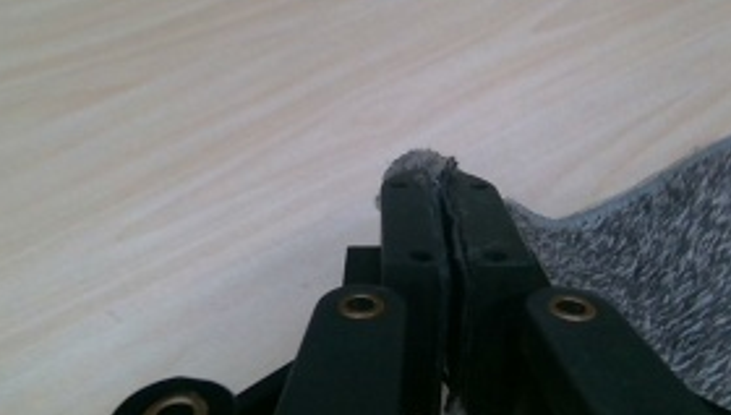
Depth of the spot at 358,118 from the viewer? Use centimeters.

21.3

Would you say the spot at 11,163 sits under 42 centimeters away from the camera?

Yes

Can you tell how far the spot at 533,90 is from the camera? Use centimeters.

21.5

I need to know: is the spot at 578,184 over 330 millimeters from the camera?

No

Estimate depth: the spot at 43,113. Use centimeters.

22.2

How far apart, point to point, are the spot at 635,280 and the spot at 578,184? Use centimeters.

3.8

